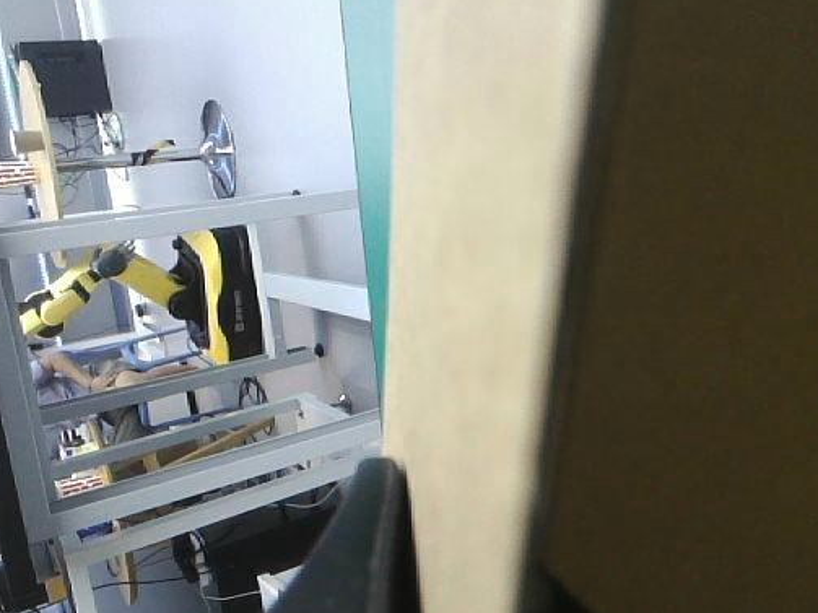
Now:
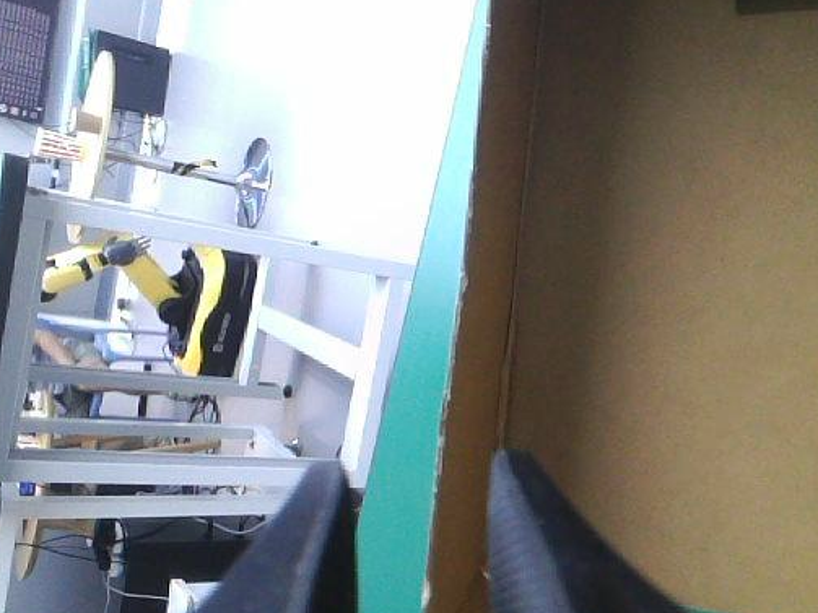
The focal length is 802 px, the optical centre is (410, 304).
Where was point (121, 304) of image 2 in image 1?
[139, 311]
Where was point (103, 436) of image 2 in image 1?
[159, 449]
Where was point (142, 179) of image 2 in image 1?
[114, 180]
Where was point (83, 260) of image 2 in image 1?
[75, 283]
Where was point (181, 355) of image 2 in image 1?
[207, 345]
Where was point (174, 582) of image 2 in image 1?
[261, 578]
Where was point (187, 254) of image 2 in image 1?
[178, 243]
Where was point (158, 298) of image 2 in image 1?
[164, 296]
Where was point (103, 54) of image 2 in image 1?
[21, 66]
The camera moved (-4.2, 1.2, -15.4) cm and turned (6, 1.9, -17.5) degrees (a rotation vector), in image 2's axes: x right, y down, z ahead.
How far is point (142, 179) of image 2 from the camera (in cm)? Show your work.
Same point in image 1: (114, 180)
Lens distortion: small
With the camera's turn undone = (114, 180) rotated by (-6, -1.9, 17.5) degrees = (127, 176)
Parallax in x = 127 - 142 = -15 px
Pixels from centre = 127 - 410 = -283 px
Depth = (focal length · move right - pixels from centre · move ahead) / parallax = (802 · (-4.2) - (-283) · (-15.4)) / (-15) = (-3368.4 - 4358.2) / (-15) = -7726.6 / (-15) = 515.1 cm
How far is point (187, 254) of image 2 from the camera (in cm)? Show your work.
Same point in image 1: (178, 243)
Lens distortion: small
With the camera's turn undone = (178, 243) rotated by (-6, -1.9, 17.5) degrees = (168, 254)
Parallax in x = 168 - 187 = -19 px
Pixels from centre = 168 - 410 = -242 px
Depth = (focal length · move right - pixels from centre · move ahead) / parallax = (802 · (-4.2) - (-242) · (-15.4)) / (-19) = (-3368.4 - 3726.8) / (-19) = -7095.2 / (-19) = 373.4 cm
